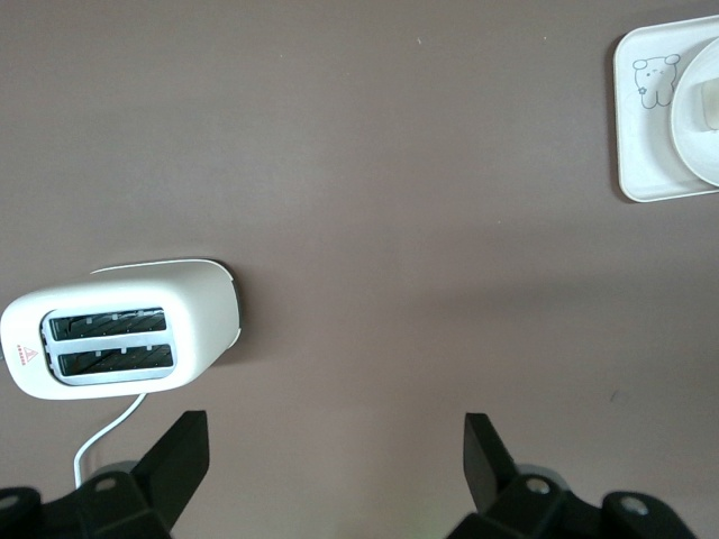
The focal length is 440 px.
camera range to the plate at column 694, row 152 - 57.9cm
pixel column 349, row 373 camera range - 64.4cm
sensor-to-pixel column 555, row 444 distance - 65.9cm
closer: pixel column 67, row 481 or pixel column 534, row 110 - Pixel column 534, row 110
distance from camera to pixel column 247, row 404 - 65.5cm
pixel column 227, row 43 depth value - 56.9cm
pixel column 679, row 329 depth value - 62.5cm
